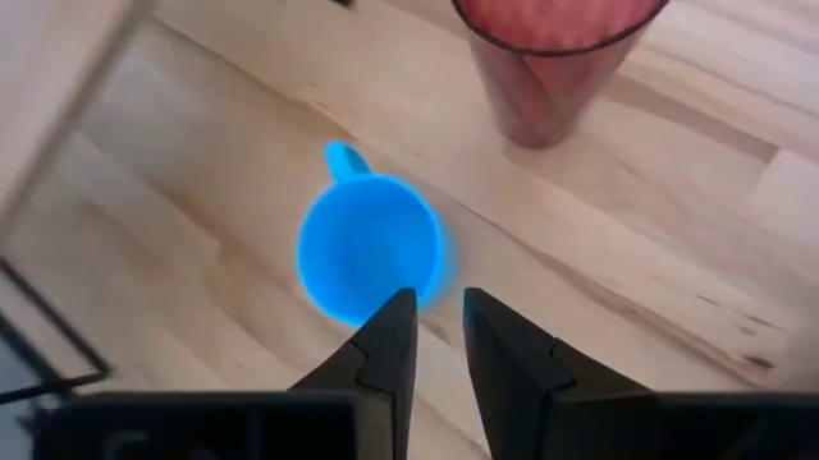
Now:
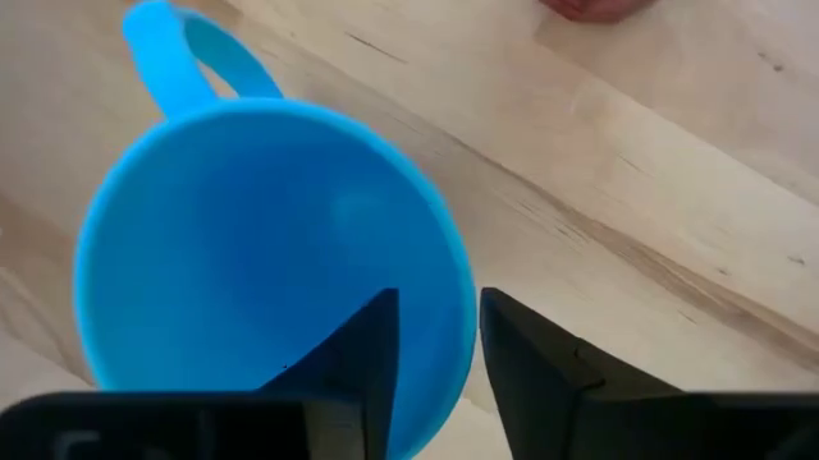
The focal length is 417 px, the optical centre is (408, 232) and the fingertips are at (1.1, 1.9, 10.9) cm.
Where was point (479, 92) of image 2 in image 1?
[472, 178]
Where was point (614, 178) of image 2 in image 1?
[545, 225]
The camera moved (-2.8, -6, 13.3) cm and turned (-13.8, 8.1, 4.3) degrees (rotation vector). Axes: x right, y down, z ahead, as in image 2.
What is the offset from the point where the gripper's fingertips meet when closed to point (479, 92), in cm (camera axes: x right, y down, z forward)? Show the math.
In image 1: (472, 178)
Lens distortion: small
Without the rotation = (472, 178) rotated by (13.8, -8.1, -4.3) degrees = (406, 69)
Disparity in x = 406 − 479 = -73 px
Pixels from centre = 406 − 408 = -2 px
Depth = (focal length × move right − pixels from centre × move ahead) / disparity = (417 × (-2.8) − (-2) × 13.3) / (-73) = (-1167.6 − (-26.6)) / (-73) = -1141 / (-73) = 15.6 cm
Right of the camera = (x − centre x) × depth / focal length = (479 − 408) × 15.6 / 417 = 2.7 cm
Down from the camera = (y − centre y) × depth / focal length = (92 − 232) × 15.6 / 417 = -5.2 cm
From the fingertips = (right, down, depth) − fingertips = (2.7, -5.2, 15.6) − (1.1, 1.9, 10.9) = (1.6, -7.1, 4.7) cm
Between the fingers? no
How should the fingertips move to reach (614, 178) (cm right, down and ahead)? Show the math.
In image 1: (545, 225)
Lens distortion: small
Without the rotation = (545, 225) rotated by (13.8, -8.1, -4.3) degrees = (481, 116)
Disparity in x = 481 − 614 = -133 px
Pixels from centre = 481 − 408 = 73 px
Depth = (focal length × move right − pixels from centre × move ahead) / disparity = (417 × (-2.8) − 73 × 13.3) / (-133) = (-1167.6 − 970.9) / (-133) = -2138.5 / (-133) = 16.1 cm
Right of the camera = (x − centre x) × depth / focal length = (614 − 408) × 16.1 / 417 = 8.0 cm
Down from the camera = (y − centre y) × depth / focal length = (178 − 232) × 16.1 / 417 = -2.1 cm
From the fingertips = (right, down, depth) − fingertips = (8.0, -2.1, 16.1) − (1.1, 1.9, 10.9) = (6.9, -4.0, 5.2) cm
Between the fingers? no
